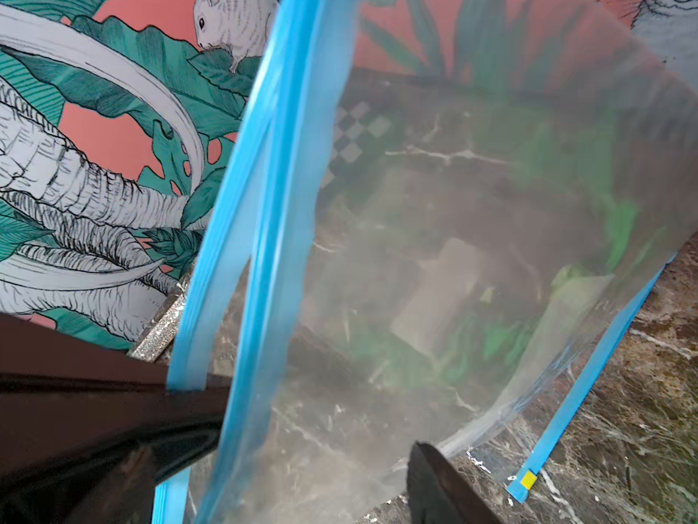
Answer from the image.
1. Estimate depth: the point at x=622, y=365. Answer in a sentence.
The camera sees the point at x=622, y=365 at a depth of 403 mm.
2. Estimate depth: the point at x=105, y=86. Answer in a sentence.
The camera sees the point at x=105, y=86 at a depth of 494 mm.
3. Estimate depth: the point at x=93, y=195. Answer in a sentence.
The camera sees the point at x=93, y=195 at a depth of 542 mm.
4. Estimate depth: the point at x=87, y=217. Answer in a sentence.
The camera sees the point at x=87, y=217 at a depth of 550 mm.
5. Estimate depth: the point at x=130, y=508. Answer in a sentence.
The camera sees the point at x=130, y=508 at a depth of 73 mm.
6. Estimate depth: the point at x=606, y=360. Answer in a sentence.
The camera sees the point at x=606, y=360 at a depth of 407 mm.
